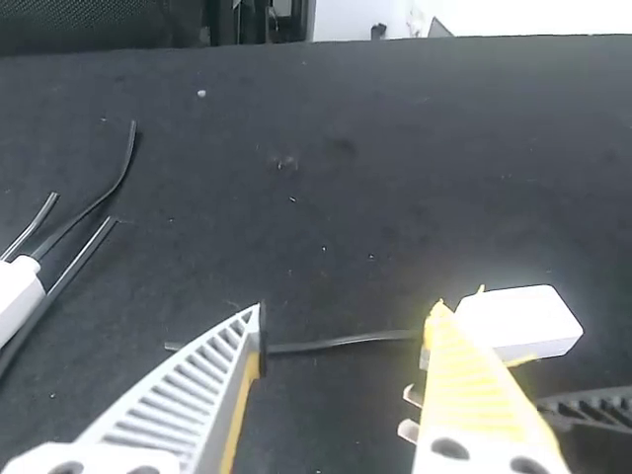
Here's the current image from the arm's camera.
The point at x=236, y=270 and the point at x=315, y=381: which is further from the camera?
the point at x=236, y=270

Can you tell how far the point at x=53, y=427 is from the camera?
17.8 cm

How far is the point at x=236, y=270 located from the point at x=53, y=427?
10.1 cm

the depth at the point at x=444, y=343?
9.9 cm

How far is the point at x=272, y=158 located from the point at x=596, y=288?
19.7 cm

